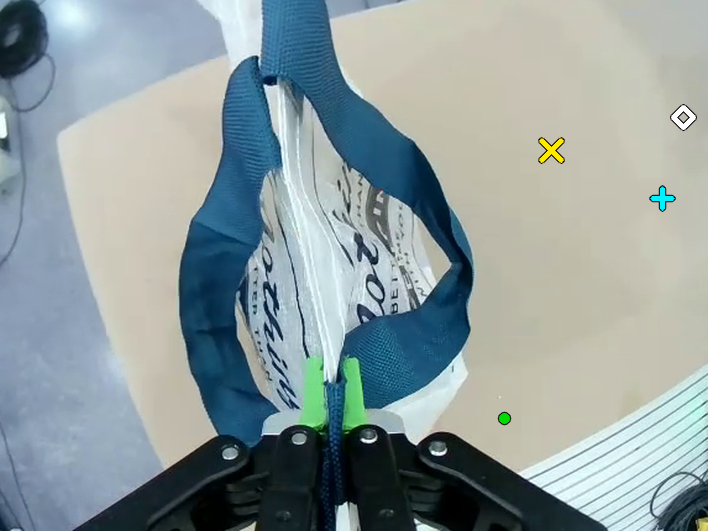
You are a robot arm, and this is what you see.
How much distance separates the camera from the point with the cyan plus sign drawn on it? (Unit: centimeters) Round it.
50 centimetres
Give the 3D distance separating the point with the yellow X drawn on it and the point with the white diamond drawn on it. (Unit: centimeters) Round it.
25 centimetres
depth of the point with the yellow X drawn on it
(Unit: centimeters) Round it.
49 centimetres
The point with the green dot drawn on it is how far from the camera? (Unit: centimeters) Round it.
49 centimetres
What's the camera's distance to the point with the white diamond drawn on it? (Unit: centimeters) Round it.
50 centimetres
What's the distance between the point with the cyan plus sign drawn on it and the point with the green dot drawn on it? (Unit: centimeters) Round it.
36 centimetres
